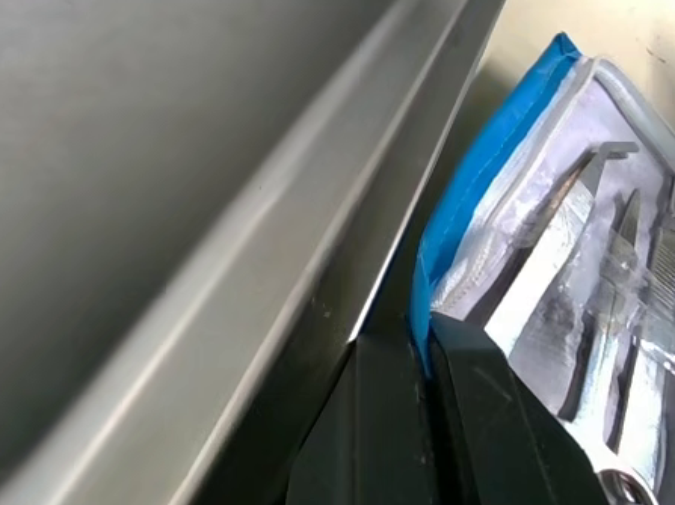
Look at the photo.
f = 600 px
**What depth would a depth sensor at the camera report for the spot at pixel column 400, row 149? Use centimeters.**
12.3 cm

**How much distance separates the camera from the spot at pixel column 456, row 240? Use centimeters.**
11.0 cm

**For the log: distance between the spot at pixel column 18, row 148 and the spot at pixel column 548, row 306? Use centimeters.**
10.8 cm

